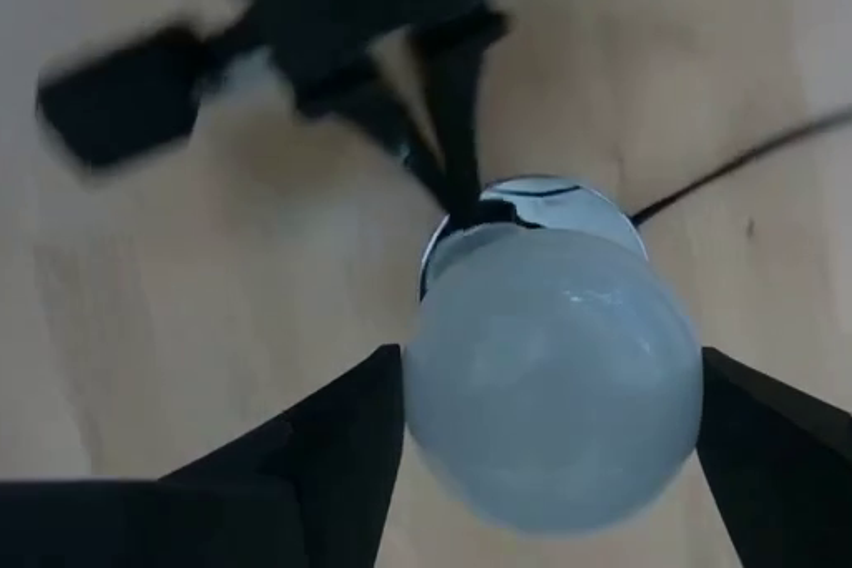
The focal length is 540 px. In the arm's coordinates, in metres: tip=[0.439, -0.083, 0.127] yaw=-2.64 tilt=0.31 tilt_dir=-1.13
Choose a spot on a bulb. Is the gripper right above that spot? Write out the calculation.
Bulb: pixel (550, 384)
Going straight down, the gripper lands at: (547, 363)
Gap right in the image ≈ 0.000 m
Gap up in the image ≈ -0.001 m
Image right, in the arm's axes = (cos(yaw), sin(yaw)) = (cos(-2.64), sin(-2.64)) = (-0.877, -0.481)
Image up, in the arm's axes = (-sin(yaw), cos(yaw)) = (0.481, -0.877)
Move = gap right × image right + gap up × image up = 0.000 × (-0.877, -0.481) + (-0.001) × (0.481, -0.877) = (0.000, 0.001) m
New position = tip + move = (0.439, -0.083) + (0.000, 0.001) = (0.439, -0.082) m
Distance to move = √(0.000² + 0.001²) = 0.001 m
Lined up (within 0.02 m)? 0.001 < 0.02, so yes
